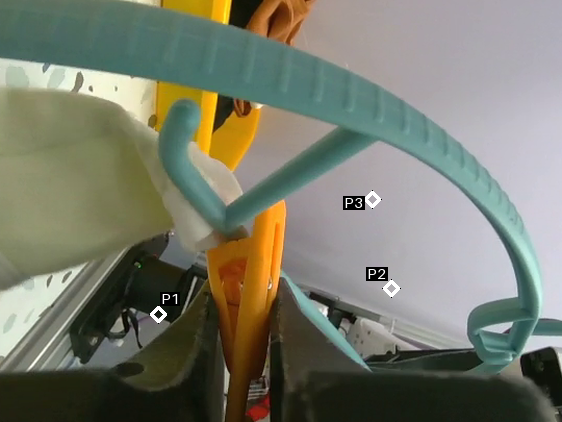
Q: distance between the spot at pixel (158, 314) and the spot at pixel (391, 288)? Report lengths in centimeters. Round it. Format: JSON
{"value_cm": 48}
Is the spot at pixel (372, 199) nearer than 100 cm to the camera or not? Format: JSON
{"value": true}
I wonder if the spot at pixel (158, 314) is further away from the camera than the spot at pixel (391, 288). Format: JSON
{"value": false}
